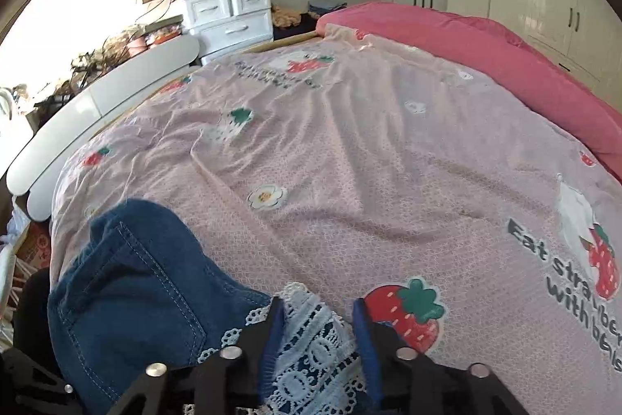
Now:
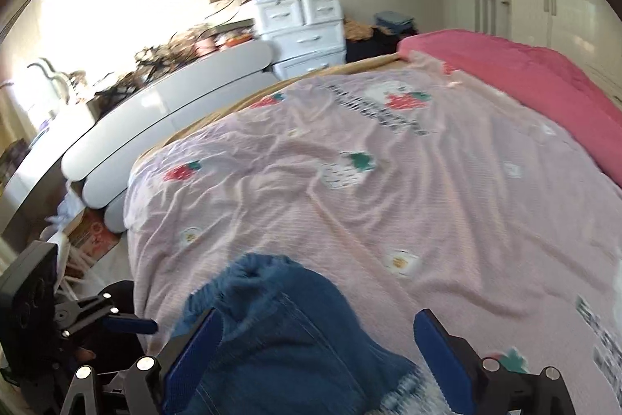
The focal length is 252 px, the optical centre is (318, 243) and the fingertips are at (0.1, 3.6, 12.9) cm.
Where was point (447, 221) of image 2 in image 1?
[323, 153]
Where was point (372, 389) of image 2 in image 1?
[212, 323]
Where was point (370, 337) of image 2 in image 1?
[221, 270]
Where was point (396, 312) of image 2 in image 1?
[254, 244]
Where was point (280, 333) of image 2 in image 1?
[116, 259]
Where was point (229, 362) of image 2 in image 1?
[86, 299]
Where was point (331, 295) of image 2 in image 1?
[169, 223]
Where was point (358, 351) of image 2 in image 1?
[196, 281]
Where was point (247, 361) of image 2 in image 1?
[99, 296]
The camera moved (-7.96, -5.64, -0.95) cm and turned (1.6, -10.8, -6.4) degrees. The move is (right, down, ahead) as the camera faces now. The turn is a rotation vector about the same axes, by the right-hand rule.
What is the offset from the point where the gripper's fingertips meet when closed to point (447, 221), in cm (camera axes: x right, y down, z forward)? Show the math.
Match in image 1: (323, 153)
Lens distortion: too large to triangulate
Estimated depth ≈ 24.8 cm
Right of the camera ≈ 14.1 cm
Down from the camera ≈ -2.4 cm
From the fingertips = (right, down, depth) - fingertips = (14.1, -2.4, 24.8) - (0.1, 3.6, 12.9) = (14.0, -6.0, 11.9) cm
Between the fingers? no
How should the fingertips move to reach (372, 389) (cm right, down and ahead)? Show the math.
Match in image 1: (212, 323)
Lens distortion: too large to triangulate
Estimated depth ≈ 15.2 cm
Right of the camera ≈ 3.8 cm
Down from the camera ≈ 10.2 cm
From the fingertips = (right, down, depth) - fingertips = (3.8, 10.2, 15.2) - (0.1, 3.6, 12.9) = (3.7, 6.6, 2.3) cm
Between the fingers? no
